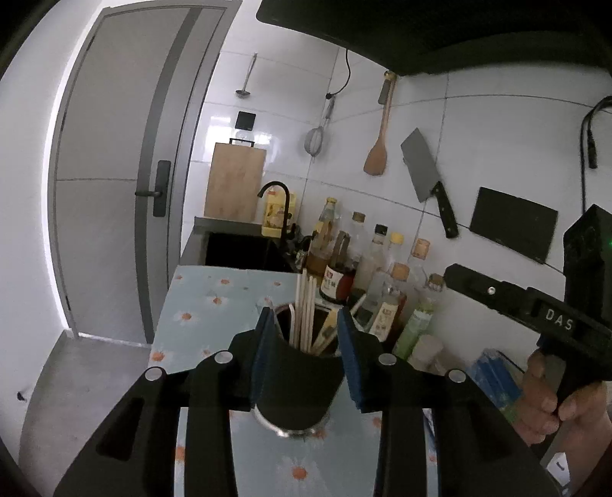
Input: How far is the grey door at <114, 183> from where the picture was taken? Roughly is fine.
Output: The camera is 861 mm from the grey door at <114, 183>.
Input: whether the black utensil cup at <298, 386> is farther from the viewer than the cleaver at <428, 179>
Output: no
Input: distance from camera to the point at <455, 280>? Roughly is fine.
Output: 147 mm, roughly.
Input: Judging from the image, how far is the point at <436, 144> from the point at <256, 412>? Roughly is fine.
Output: ~634 mm
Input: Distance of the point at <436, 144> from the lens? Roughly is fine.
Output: I'd estimate 450 mm.
